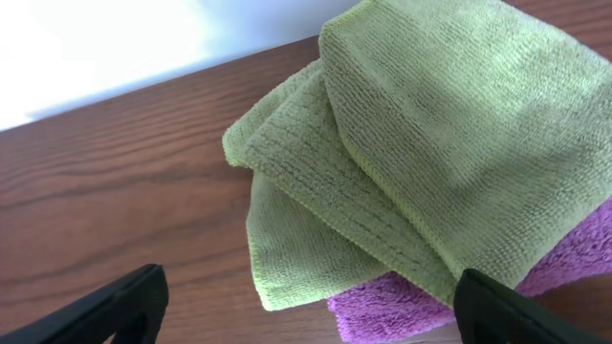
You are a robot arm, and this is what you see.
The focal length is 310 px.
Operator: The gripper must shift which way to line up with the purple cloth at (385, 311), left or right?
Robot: right
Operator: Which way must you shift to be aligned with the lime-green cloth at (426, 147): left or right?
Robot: right
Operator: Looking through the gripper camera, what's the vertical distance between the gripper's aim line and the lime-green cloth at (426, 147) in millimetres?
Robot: up by 22 mm
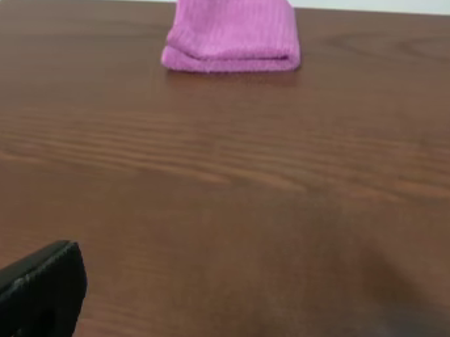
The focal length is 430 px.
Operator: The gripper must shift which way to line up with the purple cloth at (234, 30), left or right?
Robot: left
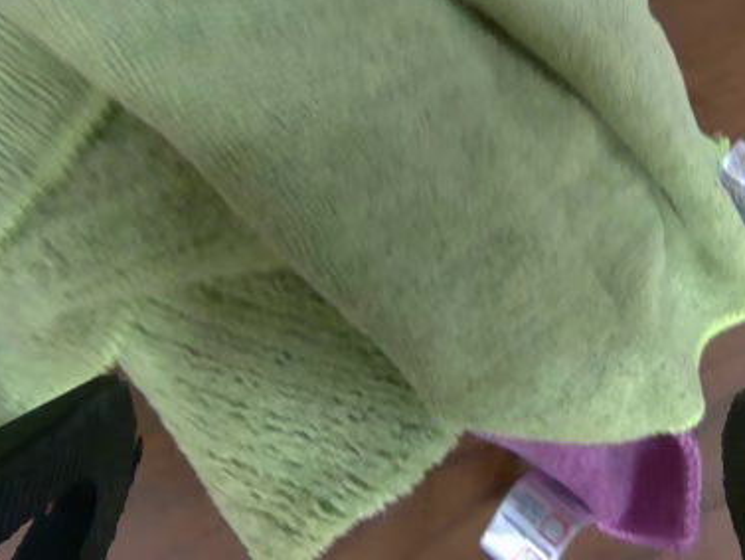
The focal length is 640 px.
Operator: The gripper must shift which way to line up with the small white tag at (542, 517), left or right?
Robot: right
